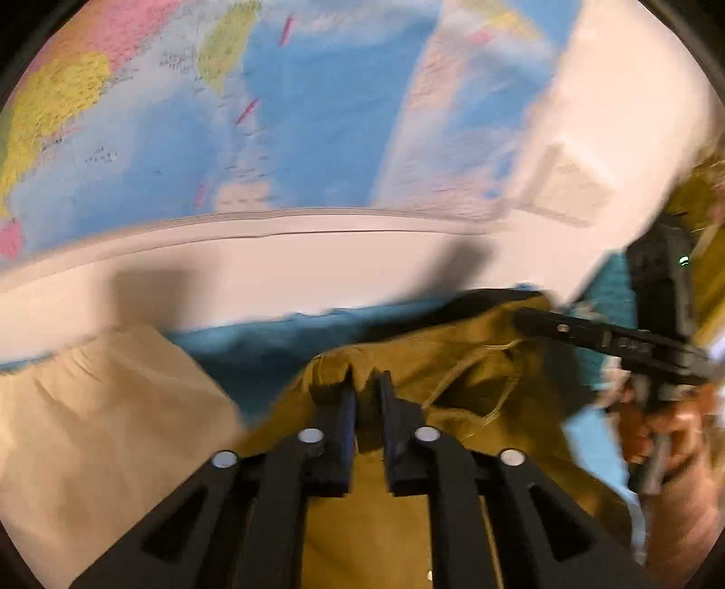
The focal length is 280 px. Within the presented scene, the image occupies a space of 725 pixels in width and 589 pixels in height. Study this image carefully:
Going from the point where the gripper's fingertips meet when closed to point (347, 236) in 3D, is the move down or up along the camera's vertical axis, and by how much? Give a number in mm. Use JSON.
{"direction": "up", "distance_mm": 95}

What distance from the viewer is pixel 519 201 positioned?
0.864 ft

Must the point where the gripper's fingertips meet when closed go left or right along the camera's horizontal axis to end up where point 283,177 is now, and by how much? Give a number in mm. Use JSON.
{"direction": "left", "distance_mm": 50}

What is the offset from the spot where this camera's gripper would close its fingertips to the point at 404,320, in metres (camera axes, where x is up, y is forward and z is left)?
(0.021, 0.201, -0.052)

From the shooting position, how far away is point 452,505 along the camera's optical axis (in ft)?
0.15

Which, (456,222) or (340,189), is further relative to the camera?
(456,222)

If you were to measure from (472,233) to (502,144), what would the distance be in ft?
0.35

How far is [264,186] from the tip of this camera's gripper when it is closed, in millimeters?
132

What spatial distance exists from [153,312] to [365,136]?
22.0 cm

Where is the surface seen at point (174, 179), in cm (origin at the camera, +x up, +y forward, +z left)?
(7.7, 12.3, 11.1)

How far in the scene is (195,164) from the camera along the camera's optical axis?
125mm

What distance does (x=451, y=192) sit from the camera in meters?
0.22

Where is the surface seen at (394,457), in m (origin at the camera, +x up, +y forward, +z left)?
(-0.042, 0.071, -0.009)

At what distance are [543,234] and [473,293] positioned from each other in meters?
0.15

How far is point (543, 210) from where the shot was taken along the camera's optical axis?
29.2cm

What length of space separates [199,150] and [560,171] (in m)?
0.36

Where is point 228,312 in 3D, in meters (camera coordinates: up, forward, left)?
(-0.003, 0.234, 0.122)

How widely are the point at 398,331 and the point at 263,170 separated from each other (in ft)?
0.76

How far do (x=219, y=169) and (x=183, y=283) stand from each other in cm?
9.9

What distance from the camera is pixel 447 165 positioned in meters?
0.20

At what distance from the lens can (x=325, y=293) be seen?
27.0cm

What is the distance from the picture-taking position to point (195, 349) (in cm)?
22.4

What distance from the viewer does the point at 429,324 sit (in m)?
0.34

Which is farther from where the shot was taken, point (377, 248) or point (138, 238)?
point (377, 248)

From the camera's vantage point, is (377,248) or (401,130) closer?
(401,130)
